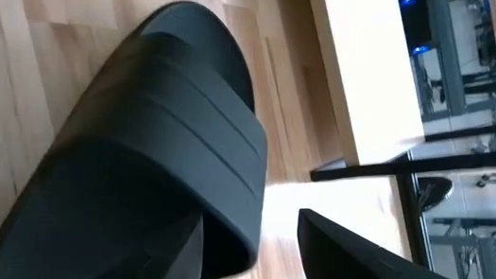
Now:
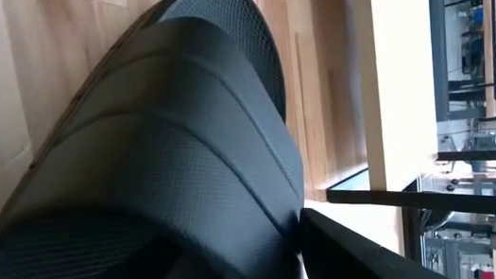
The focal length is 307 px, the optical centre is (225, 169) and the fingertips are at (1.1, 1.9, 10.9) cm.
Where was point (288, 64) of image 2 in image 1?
[260, 63]
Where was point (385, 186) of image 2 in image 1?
[358, 161]
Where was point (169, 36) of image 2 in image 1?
[144, 43]
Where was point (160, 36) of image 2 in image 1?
[138, 44]
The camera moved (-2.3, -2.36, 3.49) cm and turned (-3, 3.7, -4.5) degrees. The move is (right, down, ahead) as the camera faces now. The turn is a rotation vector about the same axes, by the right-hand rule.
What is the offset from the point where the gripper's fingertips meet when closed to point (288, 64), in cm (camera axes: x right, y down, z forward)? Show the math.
Match in image 1: (260, 63)
Lens distortion: small
Without the rotation = (260, 63) rotated by (3, -3.7, 4.5) degrees = (249, 48)
Parallax in x = 249 - 288 = -39 px
Pixels from centre = 249 - 225 = 24 px
Depth = (focal length * move right - pixels from centre * move ahead) / parallax = (307 * (-2.3) - 24 * 3.49) / (-39) = (-706.1 - 83.76) / (-39) = -789.86 / (-39) = 20.3 cm
Right of the camera = (x - centre x) * depth / focal length = (288 - 225) * 20.3 / 307 = 4.2 cm
Down from the camera = (y - centre y) * depth / focal length = (64 - 169) * 20.3 / 307 = -6.9 cm
From the fingertips = (right, down, depth) - fingertips = (4.2, -6.9, 20.3) - (1.1, 1.9, 10.9) = (3.1, -8.8, 9.4) cm
Is that point where the fingertips would close? no
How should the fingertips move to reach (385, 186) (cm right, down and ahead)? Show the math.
Match in image 1: (358, 161)
Lens distortion: small
Without the rotation = (358, 161) rotated by (3, -3.7, 4.5) degrees = (336, 155)
Parallax in x = 336 - 385 = -49 px
Pixels from centre = 336 - 225 = 111 px
Depth = (focal length * move right - pixels from centre * move ahead) / parallax = (307 * (-2.3) - 111 * 3.49) / (-49) = (-706.1 - 387.39) / (-49) = -1093.49 / (-49) = 22.3 cm
Right of the camera = (x - centre x) * depth / focal length = (385 - 225) * 22.3 / 307 = 11.6 cm
Down from the camera = (y - centre y) * depth / focal length = (186 - 169) * 22.3 / 307 = 1.2 cm
From the fingertips = (right, down, depth) - fingertips = (11.6, 1.2, 22.3) - (1.1, 1.9, 10.9) = (10.5, -0.7, 11.4) cm
Is that point where the fingertips would close? no
